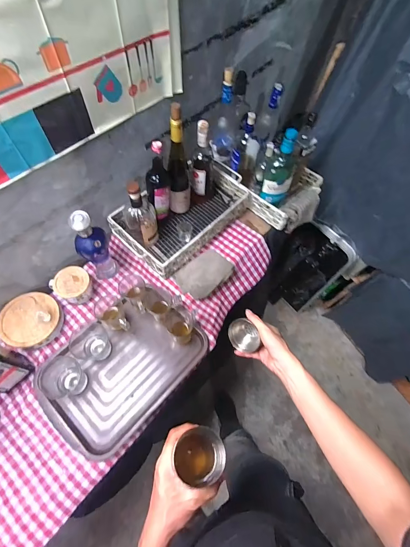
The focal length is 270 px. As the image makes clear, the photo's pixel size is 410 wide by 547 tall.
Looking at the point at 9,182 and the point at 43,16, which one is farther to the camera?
the point at 9,182

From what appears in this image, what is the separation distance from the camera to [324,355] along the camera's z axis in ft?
4.77

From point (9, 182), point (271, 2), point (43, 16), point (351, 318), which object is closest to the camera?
point (43, 16)

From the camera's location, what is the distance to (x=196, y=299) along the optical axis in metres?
0.82

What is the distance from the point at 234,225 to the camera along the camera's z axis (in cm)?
93.2

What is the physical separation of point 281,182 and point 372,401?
3.899 ft

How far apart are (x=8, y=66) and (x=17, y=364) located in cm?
64.0

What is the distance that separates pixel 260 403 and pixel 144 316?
2.775 feet

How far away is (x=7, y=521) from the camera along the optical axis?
593 millimetres

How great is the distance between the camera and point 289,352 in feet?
1.73

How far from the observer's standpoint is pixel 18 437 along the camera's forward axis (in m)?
0.66

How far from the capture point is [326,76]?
887 millimetres

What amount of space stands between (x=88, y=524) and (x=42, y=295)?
997 mm

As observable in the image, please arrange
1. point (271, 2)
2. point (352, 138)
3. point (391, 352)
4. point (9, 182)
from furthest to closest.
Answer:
1. point (391, 352)
2. point (352, 138)
3. point (271, 2)
4. point (9, 182)

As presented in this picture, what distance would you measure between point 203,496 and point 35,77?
0.74 meters

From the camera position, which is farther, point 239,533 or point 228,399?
point 228,399

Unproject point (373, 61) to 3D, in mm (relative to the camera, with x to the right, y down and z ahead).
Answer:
(475, -597, 773)

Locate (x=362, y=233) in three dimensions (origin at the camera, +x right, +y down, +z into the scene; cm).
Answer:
(60.2, -15.4, 104.8)

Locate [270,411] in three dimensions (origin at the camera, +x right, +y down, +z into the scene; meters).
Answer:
(0.312, 0.657, 1.308)

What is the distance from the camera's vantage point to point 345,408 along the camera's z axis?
135.9 cm

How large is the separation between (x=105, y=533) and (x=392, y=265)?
154.7 cm

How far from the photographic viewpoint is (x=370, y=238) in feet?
3.40

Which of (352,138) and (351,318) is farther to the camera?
(351,318)
